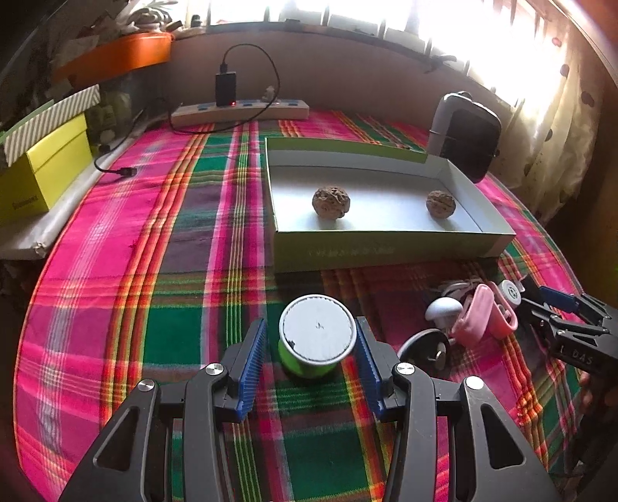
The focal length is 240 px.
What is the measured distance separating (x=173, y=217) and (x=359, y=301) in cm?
16.1

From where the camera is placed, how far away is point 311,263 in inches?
5.89

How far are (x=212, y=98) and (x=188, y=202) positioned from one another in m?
0.431

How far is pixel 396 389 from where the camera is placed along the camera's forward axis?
7.1 cm

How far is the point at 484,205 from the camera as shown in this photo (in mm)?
215

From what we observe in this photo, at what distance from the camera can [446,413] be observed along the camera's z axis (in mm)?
62

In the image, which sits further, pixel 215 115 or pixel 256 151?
pixel 215 115

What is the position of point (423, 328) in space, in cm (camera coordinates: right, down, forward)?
(7.5, 4.3, 13.9)

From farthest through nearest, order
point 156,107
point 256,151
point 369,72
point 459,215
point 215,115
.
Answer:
point 369,72
point 156,107
point 215,115
point 256,151
point 459,215

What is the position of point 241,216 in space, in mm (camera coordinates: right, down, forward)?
(-54, -38, 184)

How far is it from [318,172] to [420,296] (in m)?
0.163

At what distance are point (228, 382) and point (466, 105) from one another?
39.6cm

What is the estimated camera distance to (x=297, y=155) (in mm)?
234

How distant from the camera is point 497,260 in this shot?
0.198 m

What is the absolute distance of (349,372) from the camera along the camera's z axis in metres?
0.117

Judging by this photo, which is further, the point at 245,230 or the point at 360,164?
the point at 360,164

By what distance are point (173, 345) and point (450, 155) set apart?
1.280 feet

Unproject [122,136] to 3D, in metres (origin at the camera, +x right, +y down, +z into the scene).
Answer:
(-0.363, -0.246, 0.309)

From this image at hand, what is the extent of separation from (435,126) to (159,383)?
0.413 m

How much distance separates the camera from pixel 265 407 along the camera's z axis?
10.0 centimetres

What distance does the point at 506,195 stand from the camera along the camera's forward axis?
34.5 cm

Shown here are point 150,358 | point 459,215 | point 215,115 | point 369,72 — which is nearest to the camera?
point 150,358

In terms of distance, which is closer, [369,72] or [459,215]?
[459,215]
